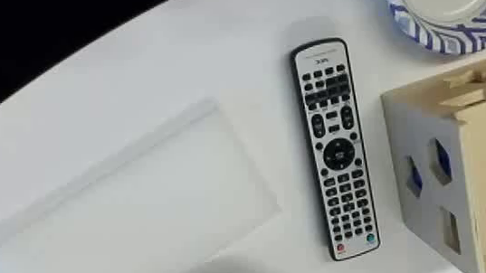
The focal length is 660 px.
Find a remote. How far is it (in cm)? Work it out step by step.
Position in the image: (323, 75)
Edges: (316, 41), (356, 256)
Apparent span = √((356 − 316)² + (256 − 41)²) = 219 px
True span ≈ 20.3 cm
Distance from the camera = focal length × true span ÷ apparent span = 660 × 20.3 ÷ 219 = 61.2 cm
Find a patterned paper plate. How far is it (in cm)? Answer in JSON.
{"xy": [452, 34], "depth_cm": 58.2}
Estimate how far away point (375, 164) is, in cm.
63.2
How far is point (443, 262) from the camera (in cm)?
69.4
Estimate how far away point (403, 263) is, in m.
0.682
